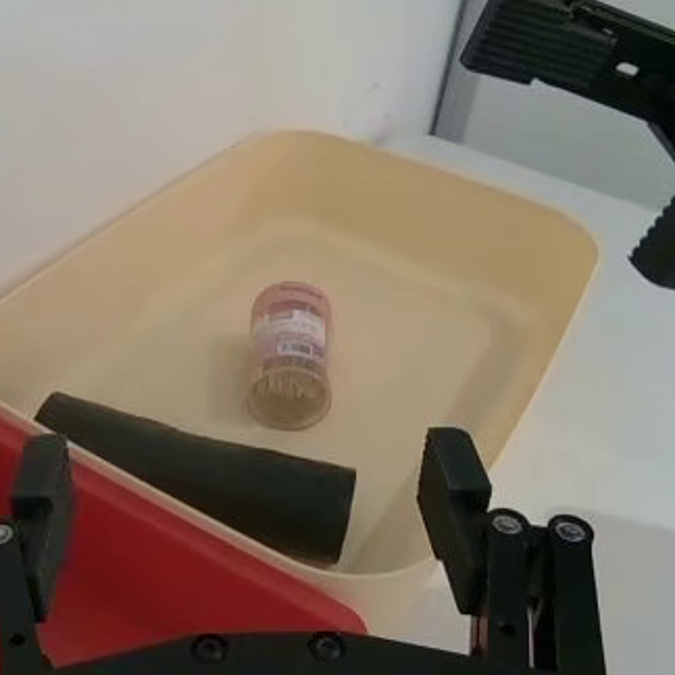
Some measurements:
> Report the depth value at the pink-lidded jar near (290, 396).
48.3 cm
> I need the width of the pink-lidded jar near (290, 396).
4.6 cm
